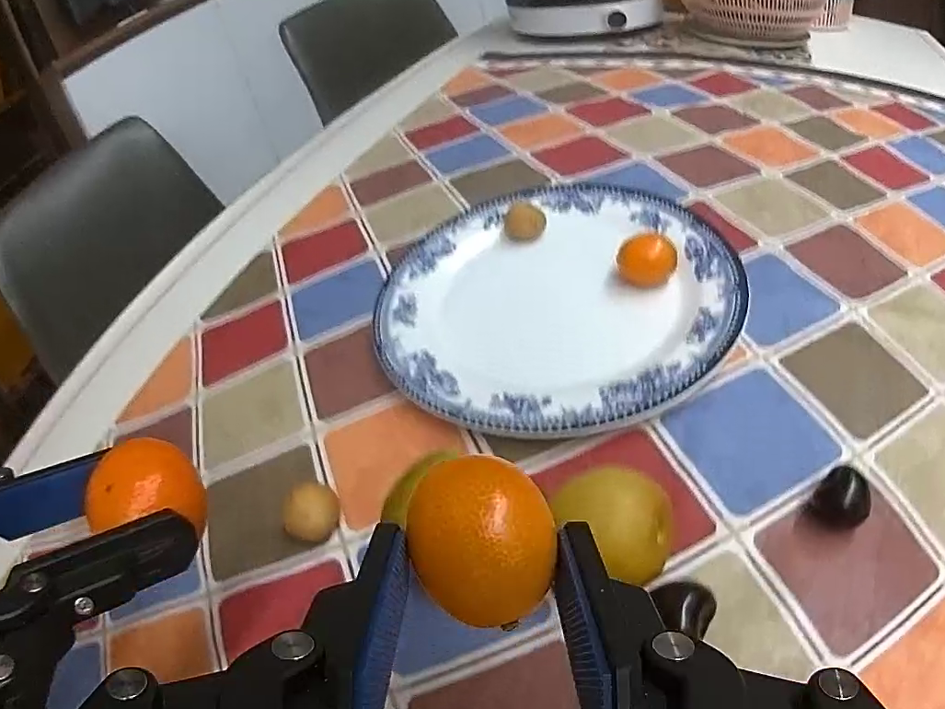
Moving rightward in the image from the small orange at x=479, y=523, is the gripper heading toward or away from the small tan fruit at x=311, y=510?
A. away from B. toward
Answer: A
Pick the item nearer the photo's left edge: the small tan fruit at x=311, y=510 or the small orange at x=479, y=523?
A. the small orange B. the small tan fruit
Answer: B
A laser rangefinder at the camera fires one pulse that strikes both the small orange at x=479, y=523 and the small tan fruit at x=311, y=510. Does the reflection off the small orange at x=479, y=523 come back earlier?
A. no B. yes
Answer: B
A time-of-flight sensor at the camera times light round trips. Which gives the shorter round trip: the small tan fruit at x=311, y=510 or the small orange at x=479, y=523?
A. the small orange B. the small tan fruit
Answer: A
